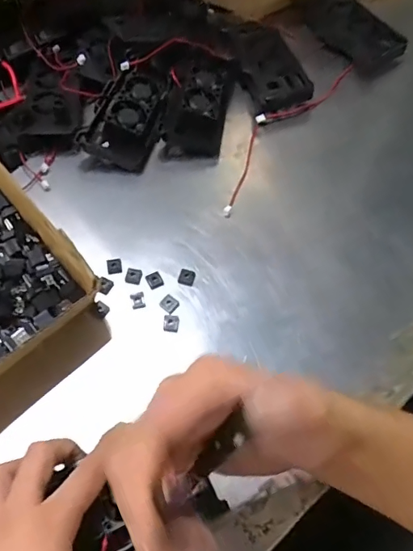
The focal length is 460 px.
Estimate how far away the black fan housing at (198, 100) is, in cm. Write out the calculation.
Opposite edges: (204, 54), (187, 158)
Physical span ≈ 11.4 cm
Span in the image = √((204 − 187)² + (158 − 54)²) = 105 px
Distance = focal length × physical span ÷ span in the image = 460 × 11.4 ÷ 105 = 49.9 cm
